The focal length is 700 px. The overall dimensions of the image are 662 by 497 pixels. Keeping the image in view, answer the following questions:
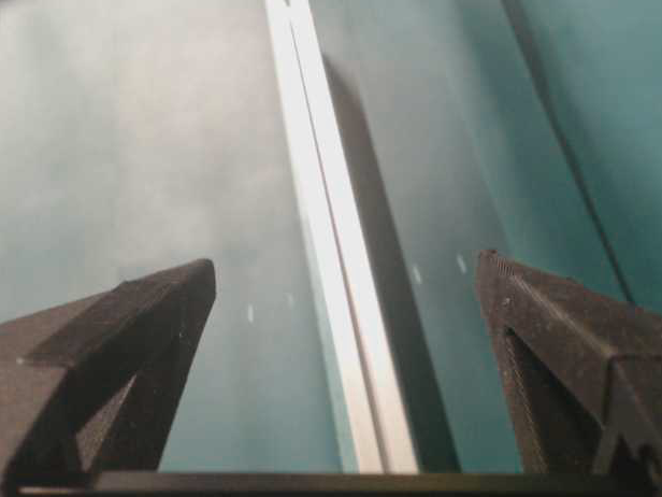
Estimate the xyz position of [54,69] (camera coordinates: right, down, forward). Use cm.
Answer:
(-24.7, -16.0, 62.2)

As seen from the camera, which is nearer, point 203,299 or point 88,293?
point 203,299

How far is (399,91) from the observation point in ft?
1.730

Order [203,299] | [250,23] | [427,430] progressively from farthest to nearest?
[250,23] → [427,430] → [203,299]

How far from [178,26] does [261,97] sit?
124 millimetres

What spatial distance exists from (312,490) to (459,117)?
1.497 ft

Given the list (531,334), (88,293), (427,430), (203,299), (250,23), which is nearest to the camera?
(531,334)

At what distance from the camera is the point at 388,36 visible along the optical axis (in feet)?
1.826

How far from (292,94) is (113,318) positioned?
392 mm

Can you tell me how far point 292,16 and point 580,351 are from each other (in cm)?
45.7

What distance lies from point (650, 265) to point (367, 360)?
0.603 ft

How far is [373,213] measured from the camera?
0.481 meters

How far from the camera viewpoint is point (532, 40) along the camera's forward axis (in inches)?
20.64

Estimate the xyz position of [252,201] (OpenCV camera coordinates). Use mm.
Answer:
(-57, -34, 508)

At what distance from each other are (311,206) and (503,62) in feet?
0.650

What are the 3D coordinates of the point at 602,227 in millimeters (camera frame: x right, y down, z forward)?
(170, -13, 440)

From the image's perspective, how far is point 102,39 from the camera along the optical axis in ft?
2.061

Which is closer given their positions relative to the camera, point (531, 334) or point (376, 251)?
point (531, 334)

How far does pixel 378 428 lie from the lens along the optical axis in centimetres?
37.7

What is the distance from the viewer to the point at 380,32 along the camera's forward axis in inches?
22.05

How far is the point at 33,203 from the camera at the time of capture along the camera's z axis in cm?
55.1

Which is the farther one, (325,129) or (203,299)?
(325,129)

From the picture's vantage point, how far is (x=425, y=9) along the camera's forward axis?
1.843 feet
